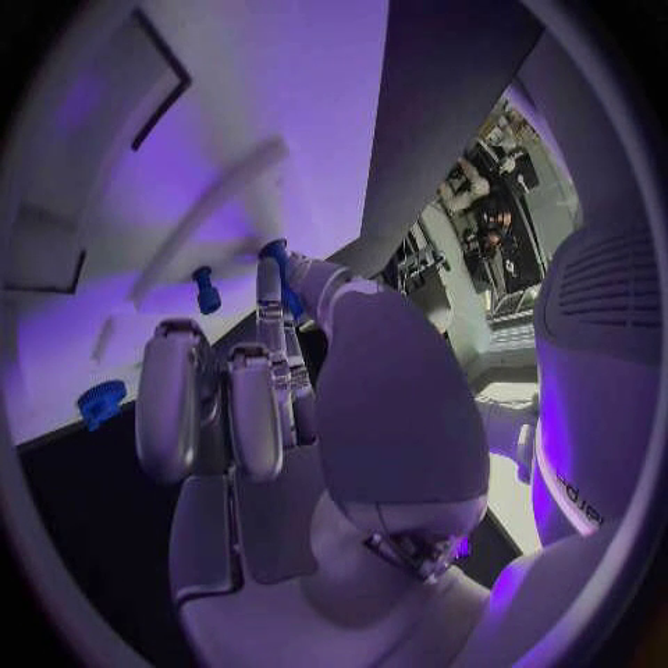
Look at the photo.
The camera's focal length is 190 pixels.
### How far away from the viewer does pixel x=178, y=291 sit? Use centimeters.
9.5

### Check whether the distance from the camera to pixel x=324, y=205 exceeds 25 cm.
no

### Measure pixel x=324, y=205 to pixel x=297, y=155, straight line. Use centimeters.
5.3

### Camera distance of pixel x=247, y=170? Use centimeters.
6.5

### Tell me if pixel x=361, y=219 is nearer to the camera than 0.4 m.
yes

